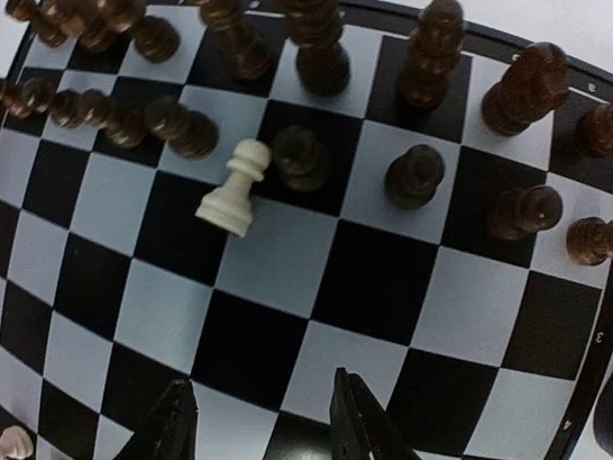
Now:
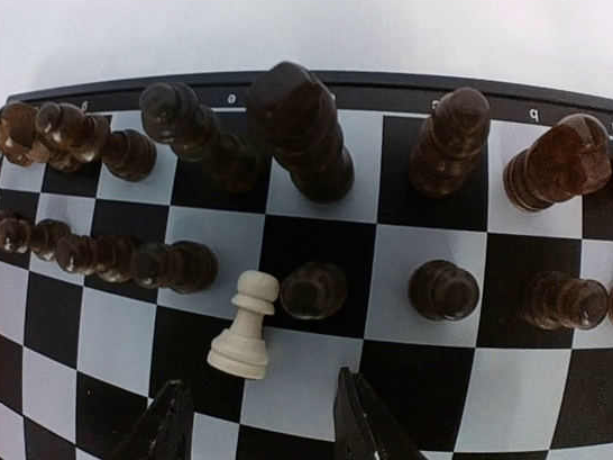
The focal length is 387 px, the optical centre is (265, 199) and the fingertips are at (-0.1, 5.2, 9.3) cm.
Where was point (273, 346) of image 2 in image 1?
[258, 213]
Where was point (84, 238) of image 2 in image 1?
[106, 97]
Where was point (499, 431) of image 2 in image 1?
[453, 335]
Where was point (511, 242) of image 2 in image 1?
[481, 158]
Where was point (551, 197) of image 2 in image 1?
[518, 112]
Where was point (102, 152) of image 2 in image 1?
[135, 27]
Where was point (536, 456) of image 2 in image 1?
[486, 371]
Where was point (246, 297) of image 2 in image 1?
[241, 160]
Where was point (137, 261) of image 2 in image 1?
[153, 109]
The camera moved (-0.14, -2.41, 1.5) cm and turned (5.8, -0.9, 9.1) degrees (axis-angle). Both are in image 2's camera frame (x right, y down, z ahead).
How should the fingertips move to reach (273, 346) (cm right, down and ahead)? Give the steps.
In image 1: (258, 213)
Lens distortion: too large to triangulate
Estimated depth ≈ 10.3 cm
Right of the camera ≈ 0.2 cm
Down from the camera ≈ 4.1 cm
From the fingertips = (right, down, depth) − fingertips = (0.2, 4.1, 10.3) − (-0.1, 5.2, 9.3) = (0.3, -1.1, 1.0) cm
Would the fingertips close on that exact spot? maybe
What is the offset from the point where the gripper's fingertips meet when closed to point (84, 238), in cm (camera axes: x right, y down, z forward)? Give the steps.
In image 1: (106, 97)
Lens distortion: too large to triangulate
Estimated depth ≈ 10.1 cm
Right of the camera ≈ -5.1 cm
Down from the camera ≈ 1.1 cm
From the fingertips = (right, down, depth) − fingertips = (-5.1, 1.1, 10.1) − (-0.1, 5.2, 9.3) = (-5.0, -4.1, 0.8) cm
Would the fingertips close on that exact spot? no
